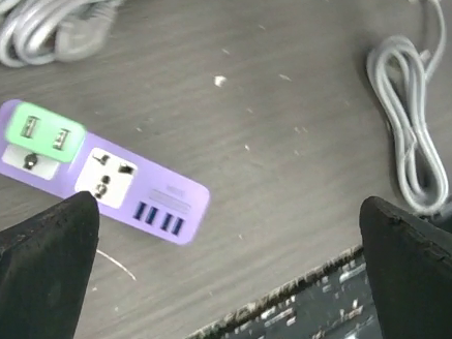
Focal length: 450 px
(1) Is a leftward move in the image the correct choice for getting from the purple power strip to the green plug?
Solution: Yes
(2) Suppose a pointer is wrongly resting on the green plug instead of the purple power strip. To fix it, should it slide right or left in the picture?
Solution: Right
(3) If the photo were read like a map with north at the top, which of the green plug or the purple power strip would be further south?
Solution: The purple power strip
